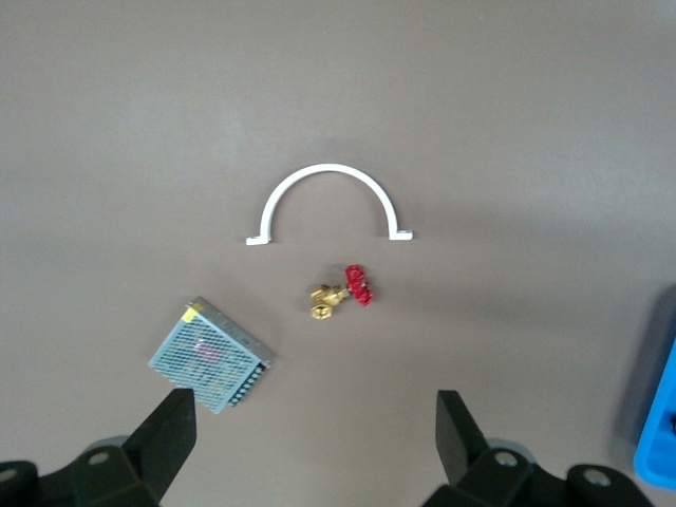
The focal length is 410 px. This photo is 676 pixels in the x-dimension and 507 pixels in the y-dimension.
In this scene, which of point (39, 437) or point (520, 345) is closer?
point (520, 345)

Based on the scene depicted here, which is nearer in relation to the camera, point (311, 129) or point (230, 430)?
point (311, 129)

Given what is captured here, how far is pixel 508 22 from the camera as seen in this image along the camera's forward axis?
1.500ft

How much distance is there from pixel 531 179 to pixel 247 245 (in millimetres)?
357

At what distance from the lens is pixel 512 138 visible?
1.573 feet

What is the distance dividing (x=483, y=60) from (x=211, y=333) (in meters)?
0.457

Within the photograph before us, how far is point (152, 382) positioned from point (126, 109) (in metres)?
0.364

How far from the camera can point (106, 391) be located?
57.4 centimetres

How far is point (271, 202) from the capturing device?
1.614 ft

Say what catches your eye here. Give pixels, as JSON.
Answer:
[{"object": "mesh box", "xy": [210, 354]}]

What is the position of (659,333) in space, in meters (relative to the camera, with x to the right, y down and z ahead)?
(0.400, 0.095, 0.510)

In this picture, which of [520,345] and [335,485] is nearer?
[520,345]

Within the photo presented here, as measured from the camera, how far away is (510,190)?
49.0cm

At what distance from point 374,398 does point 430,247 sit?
217 mm

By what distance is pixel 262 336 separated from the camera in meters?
0.545

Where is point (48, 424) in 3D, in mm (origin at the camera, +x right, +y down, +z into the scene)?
(-426, 241, 590)

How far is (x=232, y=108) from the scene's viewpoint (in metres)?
0.492

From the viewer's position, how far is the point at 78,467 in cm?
10.1
